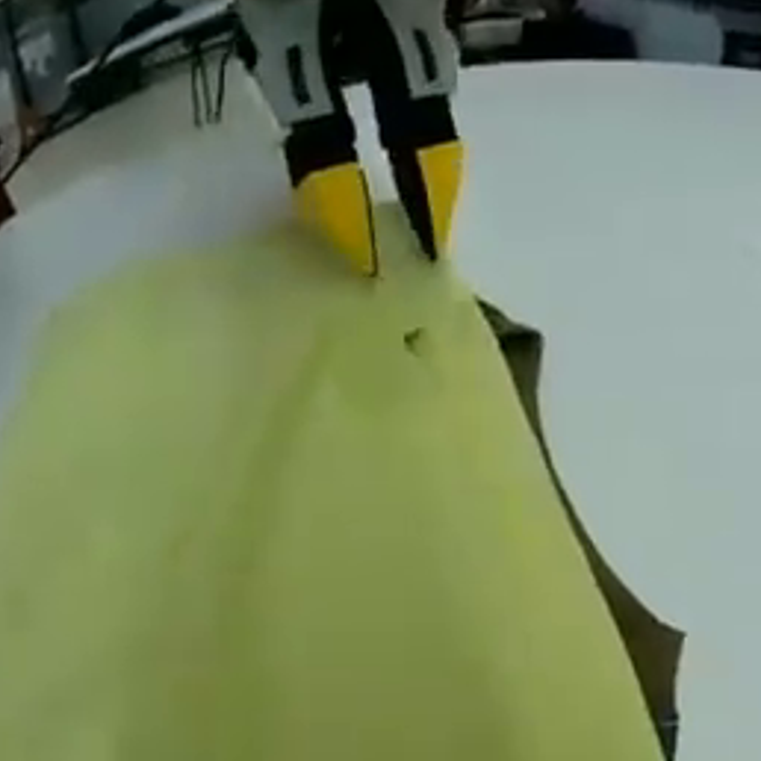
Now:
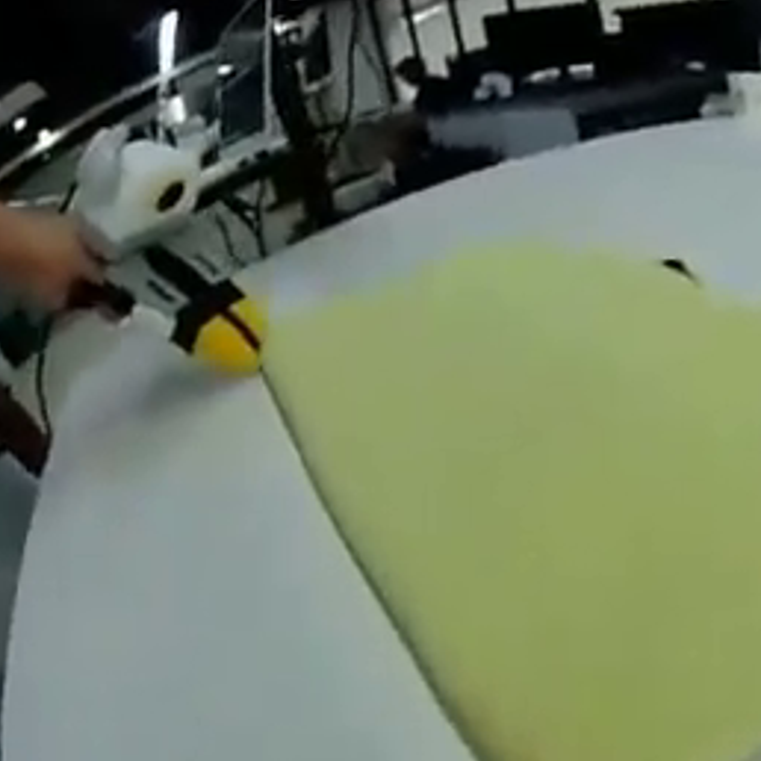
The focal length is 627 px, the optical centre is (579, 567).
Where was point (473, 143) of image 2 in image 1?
[613, 20]
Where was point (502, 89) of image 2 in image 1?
out of view
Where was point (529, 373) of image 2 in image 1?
[106, 548]
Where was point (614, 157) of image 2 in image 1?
[657, 93]
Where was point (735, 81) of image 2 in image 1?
out of view
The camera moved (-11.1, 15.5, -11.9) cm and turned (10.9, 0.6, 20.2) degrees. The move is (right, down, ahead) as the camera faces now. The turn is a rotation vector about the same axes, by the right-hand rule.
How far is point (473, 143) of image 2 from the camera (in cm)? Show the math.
Same point in image 1: (613, 20)
Lens distortion: too large to triangulate
Depth ~ 227.8 cm
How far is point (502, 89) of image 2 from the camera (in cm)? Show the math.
Same point in image 1: out of view, so can't triangulate
Depth ~ 208.1 cm
